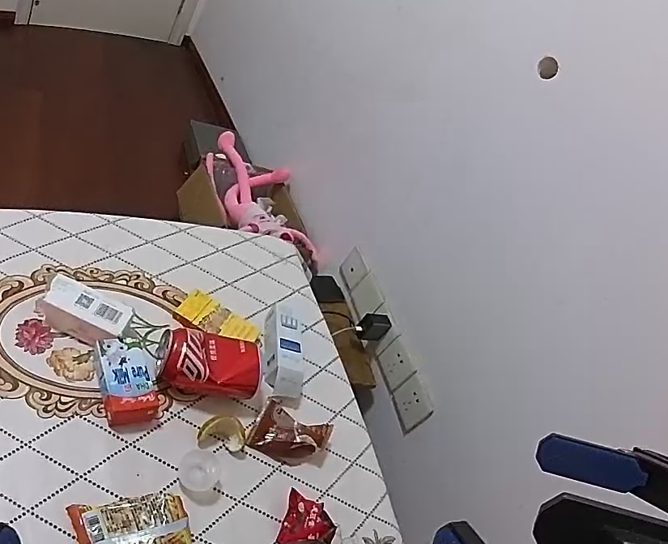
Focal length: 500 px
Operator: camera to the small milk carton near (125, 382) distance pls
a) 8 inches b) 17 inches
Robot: b
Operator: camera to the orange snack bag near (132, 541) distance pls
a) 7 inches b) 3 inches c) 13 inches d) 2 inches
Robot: c
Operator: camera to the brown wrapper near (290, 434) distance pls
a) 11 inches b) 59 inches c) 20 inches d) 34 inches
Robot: c
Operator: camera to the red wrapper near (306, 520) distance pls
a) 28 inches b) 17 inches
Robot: b
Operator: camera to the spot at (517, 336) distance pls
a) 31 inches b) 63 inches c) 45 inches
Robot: a
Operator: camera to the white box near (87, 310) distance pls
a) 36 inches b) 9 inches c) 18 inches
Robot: c
